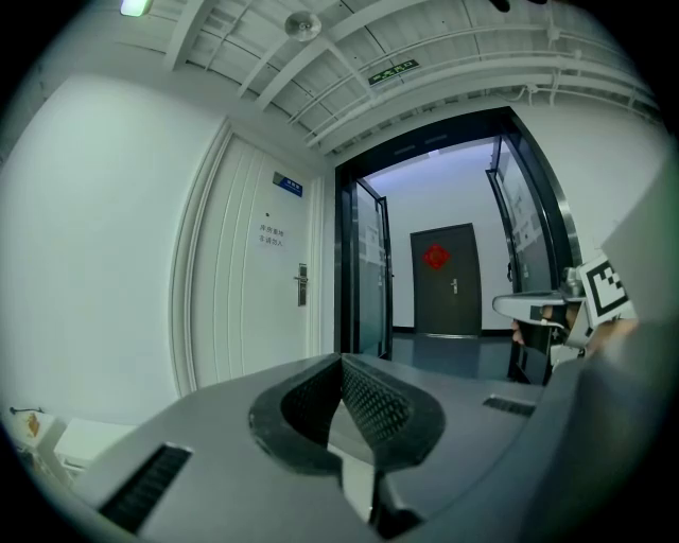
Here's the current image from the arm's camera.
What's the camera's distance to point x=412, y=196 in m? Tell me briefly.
Looks like 3.53 m.
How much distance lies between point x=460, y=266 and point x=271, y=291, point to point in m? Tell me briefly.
approx 3.54 m
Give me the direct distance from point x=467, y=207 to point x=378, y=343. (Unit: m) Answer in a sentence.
My estimate is 3.42 m.
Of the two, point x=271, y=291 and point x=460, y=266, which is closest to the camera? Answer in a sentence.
It's point x=271, y=291.
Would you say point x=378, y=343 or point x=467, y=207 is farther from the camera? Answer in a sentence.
That would be point x=467, y=207.
